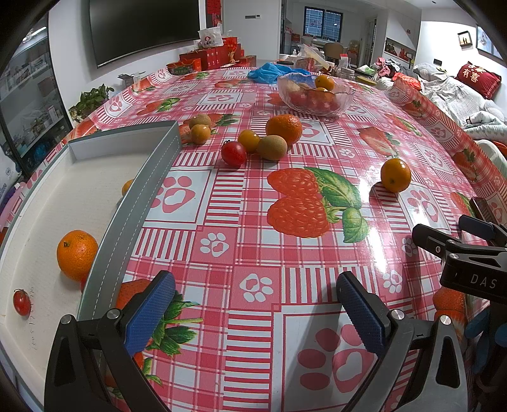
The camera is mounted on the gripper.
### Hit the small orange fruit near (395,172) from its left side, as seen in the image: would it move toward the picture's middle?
No.

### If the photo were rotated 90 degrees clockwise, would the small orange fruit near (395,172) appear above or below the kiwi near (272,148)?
Below.

